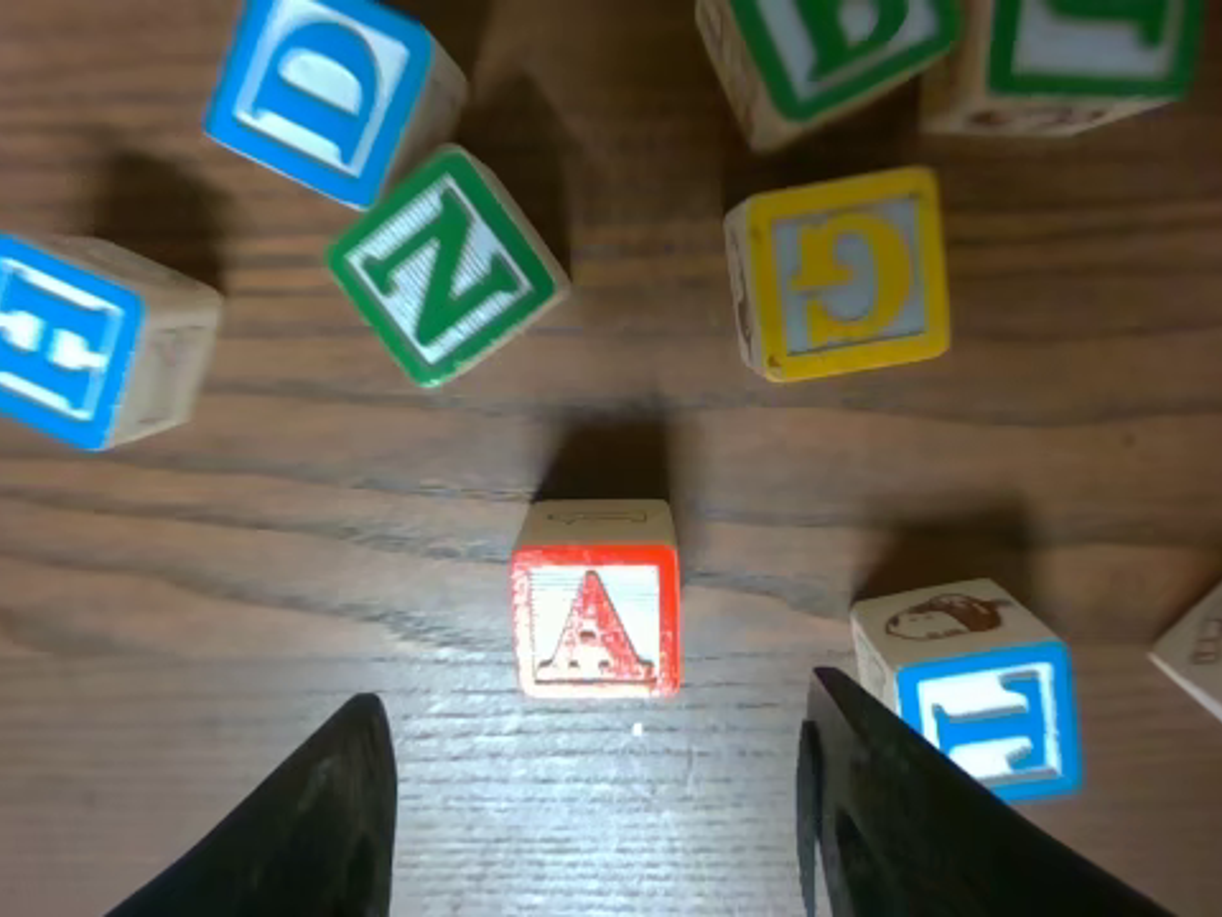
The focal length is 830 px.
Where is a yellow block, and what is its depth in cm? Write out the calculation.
Location: (856, 342)
Endpoints: (838, 182), (861, 369)
Span in the image = √((861 - 838)² + (369 - 182)²) = 188 px
Real span ≈ 3.0 cm
Distance from the camera = focal length · real span / span in the image = 830 · 3.0 / 188 = 13.2 cm
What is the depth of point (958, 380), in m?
0.164
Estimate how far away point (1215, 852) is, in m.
0.181
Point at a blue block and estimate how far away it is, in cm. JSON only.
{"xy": [49, 329], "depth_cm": 14.1}
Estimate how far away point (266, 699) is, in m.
0.187
